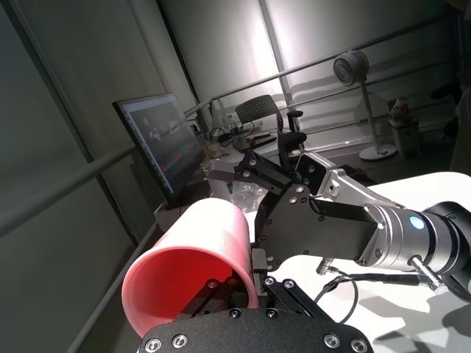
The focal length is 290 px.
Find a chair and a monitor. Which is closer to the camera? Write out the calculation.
Chair: at (257, 113), depth ~ 288.3 cm
Monitor: at (157, 143), depth ~ 105.2 cm
Depths: 105.2 < 288.3
Answer: monitor
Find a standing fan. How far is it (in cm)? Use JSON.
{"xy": [352, 70], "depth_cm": 243.3}
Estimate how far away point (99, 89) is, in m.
1.50
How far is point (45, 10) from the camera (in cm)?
124.9
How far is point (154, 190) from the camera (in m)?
1.40
